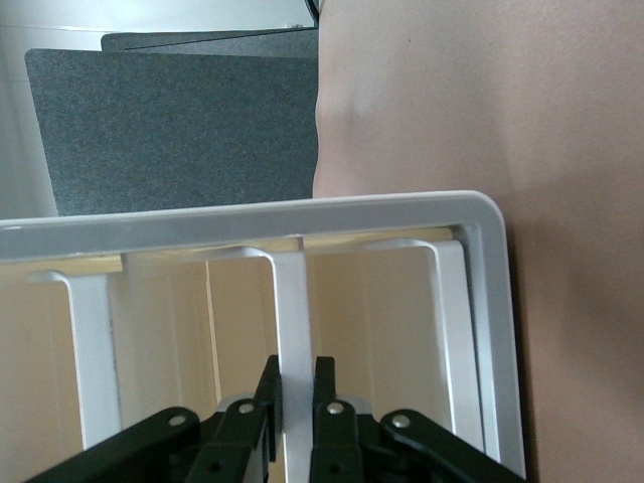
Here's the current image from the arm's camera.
Give me the depth of the point at (599,85). Answer in cm. Answer: The estimated depth of the point at (599,85) from the camera is 11.5 centimeters.
If I'm looking through this camera, how far away is the point at (162,461) in cm? Answer: From where the picture was taken, the point at (162,461) is about 10.2 centimeters away.
Please tell me the depth of the point at (245,468) as seen from the camera. Answer in cm. Answer: Seen from the camera, the point at (245,468) lies at a depth of 8.5 centimeters.
What's the depth to the point at (324,130) in cm? Answer: Relative to the camera, the point at (324,130) sits at a depth of 48.4 centimeters.
Ranking the point at (467,105) and the point at (469,217) by distance from the camera, which comes out farther? Answer: Of the point at (467,105) and the point at (469,217), the more remote from the camera is the point at (467,105).
Please give distance of the point at (414,375) from the point at (469,217). Answer in cm. Answer: The estimated distance from the point at (469,217) to the point at (414,375) is 7.2 centimeters.
